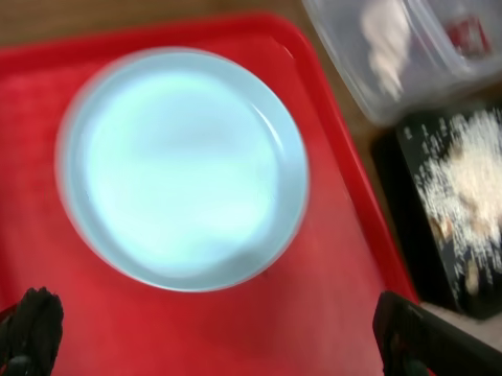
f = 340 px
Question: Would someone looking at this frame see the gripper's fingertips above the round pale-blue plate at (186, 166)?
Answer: No.

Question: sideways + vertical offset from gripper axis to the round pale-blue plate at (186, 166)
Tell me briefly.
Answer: You'd move 2.4 cm to the left and 3.1 cm down.

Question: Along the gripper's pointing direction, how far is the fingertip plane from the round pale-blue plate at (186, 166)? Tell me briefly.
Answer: Looks like 18.0 cm.

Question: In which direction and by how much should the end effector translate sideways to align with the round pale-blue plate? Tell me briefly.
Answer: From here, 2.4 cm to the left.

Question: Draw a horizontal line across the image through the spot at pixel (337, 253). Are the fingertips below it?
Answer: Yes.

